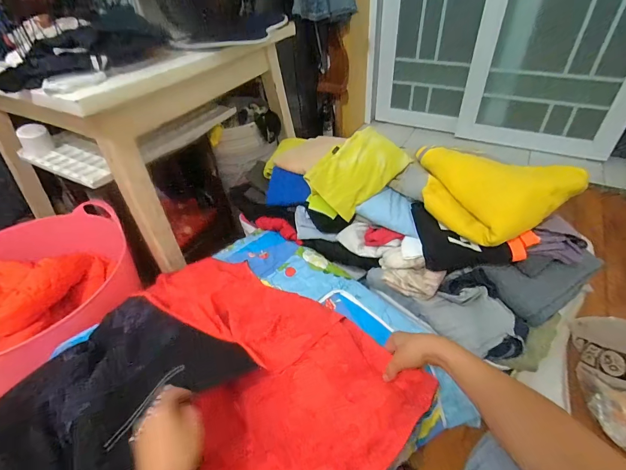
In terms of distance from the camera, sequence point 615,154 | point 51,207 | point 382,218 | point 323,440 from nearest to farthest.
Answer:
point 323,440
point 382,218
point 51,207
point 615,154

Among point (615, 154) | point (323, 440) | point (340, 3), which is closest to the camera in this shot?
point (323, 440)

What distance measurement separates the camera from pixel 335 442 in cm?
44.9

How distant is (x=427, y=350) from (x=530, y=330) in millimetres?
272

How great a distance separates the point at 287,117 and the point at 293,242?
1.889 ft

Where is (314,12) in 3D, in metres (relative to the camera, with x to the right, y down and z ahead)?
(0.008, -0.912, 1.362)

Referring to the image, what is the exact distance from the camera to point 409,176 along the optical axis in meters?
0.73

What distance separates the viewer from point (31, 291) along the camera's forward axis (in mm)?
732

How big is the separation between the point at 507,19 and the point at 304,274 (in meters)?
1.49

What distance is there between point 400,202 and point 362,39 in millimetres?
1313

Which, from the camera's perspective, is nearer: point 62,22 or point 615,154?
point 62,22

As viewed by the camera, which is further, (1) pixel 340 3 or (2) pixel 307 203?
(1) pixel 340 3

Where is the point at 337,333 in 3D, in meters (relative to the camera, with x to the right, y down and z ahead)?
(0.042, 0.172, 0.581)

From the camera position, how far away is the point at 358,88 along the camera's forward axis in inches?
72.26

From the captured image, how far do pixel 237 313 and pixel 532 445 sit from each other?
1.558 ft

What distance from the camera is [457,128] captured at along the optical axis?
1.75 meters

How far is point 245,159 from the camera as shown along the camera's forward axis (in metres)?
1.11

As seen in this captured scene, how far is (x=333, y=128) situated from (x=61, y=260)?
1.33 meters

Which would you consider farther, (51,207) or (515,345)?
(51,207)

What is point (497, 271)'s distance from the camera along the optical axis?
0.65 metres

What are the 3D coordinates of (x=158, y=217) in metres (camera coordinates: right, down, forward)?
(-0.364, -0.042, 0.783)

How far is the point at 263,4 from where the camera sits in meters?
1.12

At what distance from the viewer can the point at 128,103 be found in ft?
2.21
